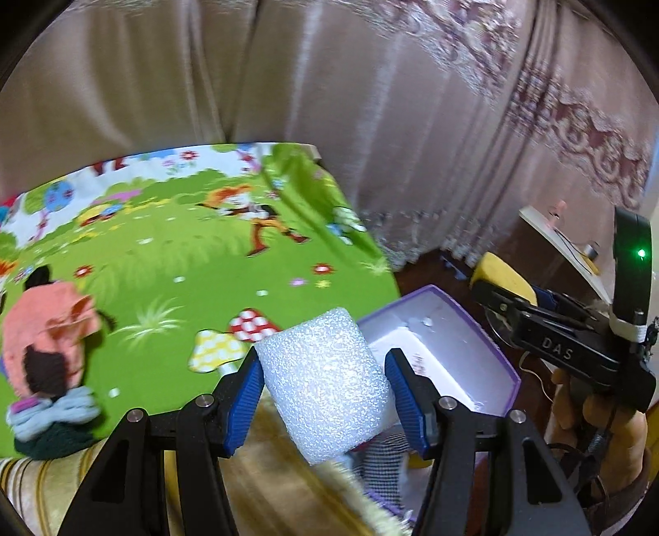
What depth would a depth sensor at the camera report for the purple-rimmed white box (meters)?
Answer:
0.432 m.
How far away does the sponge at pixel <503, 276> sit from the point where this was shot (meters)?
Answer:
0.172 m.
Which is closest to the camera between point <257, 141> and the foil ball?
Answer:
No foil ball in this image.
how far away is point <321, 288> from the camera in this shot
Give it in meters.
Answer:
0.363 m.
Locate a white foam roll and estimate the distance from the camera (meters).
Answer:
<325, 383>, 0.097 m
What's the additional depth of point <121, 192> compared with point <330, 370> (meters)?
Answer:
0.336 m.
